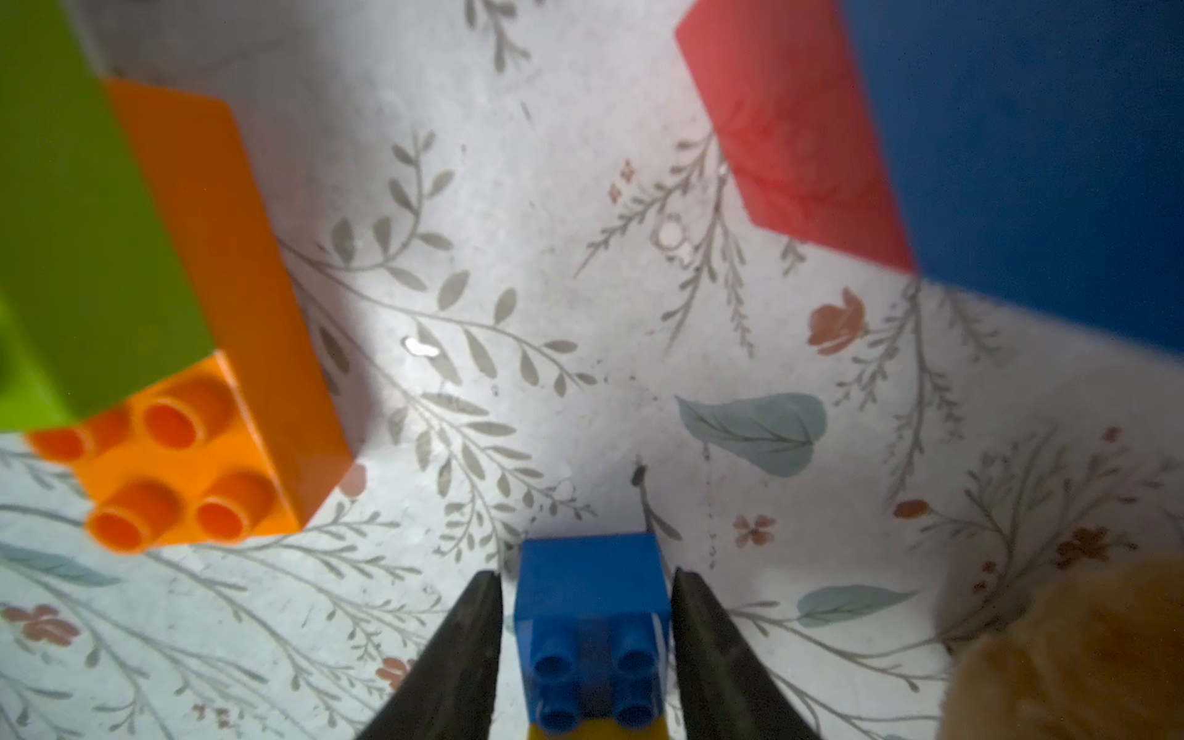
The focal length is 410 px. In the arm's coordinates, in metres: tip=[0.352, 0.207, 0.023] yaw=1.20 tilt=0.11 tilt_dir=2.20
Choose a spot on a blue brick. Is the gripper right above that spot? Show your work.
Blue brick: at (593, 591)
Going straight down, the gripper lands at: (590, 598)
Error right in the image ~ 0.000 m
Error up in the image ~ 0.012 m
Image right, in the arm's axes = (cos(yaw), sin(yaw)) = (cos(1.20), sin(1.20)) = (0.362, 0.932)
Image up, in the arm's axes = (-sin(yaw), cos(yaw)) = (-0.932, 0.362)
Move = error right * image right + error up * image up = 0.000 * (0.362, 0.932) + 0.012 * (-0.932, 0.362) = (-0.011, 0.004) m
New position = tip + move = (0.352, 0.207) + (-0.011, 0.004) = (0.341, 0.211) m
Length of the move = sqrt((-0.011)**2 + 0.004**2) = 0.012 m
Lined up (within 0.02 m)? 0.012 < 0.02, so yes
